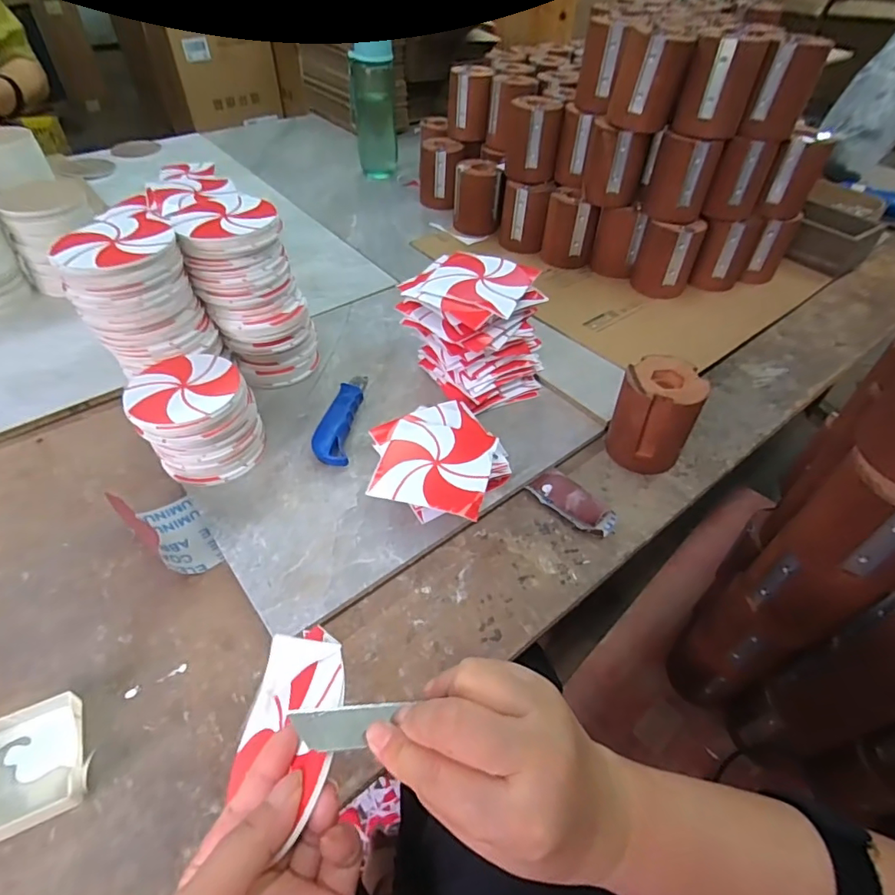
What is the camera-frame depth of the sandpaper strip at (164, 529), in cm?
47.2
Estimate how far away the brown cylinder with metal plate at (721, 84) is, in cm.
66.2
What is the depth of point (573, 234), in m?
0.779
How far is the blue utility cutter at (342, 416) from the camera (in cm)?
57.4
